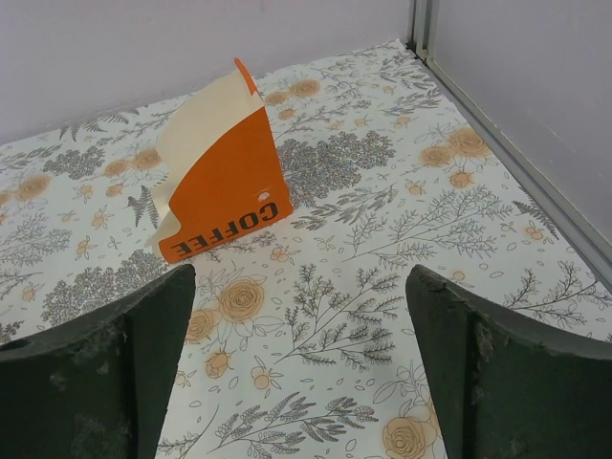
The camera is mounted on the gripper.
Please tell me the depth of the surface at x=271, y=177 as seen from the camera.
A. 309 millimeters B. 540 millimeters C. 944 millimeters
A. 309 millimeters
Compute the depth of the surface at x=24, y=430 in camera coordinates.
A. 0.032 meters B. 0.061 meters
B. 0.061 meters
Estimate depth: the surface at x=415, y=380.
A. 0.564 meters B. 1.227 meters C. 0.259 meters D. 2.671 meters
C. 0.259 meters
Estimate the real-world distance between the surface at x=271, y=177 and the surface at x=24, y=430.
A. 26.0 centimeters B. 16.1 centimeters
A. 26.0 centimeters
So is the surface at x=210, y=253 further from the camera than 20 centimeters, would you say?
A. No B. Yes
B. Yes
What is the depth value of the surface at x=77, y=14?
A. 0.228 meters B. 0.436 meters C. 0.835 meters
B. 0.436 meters
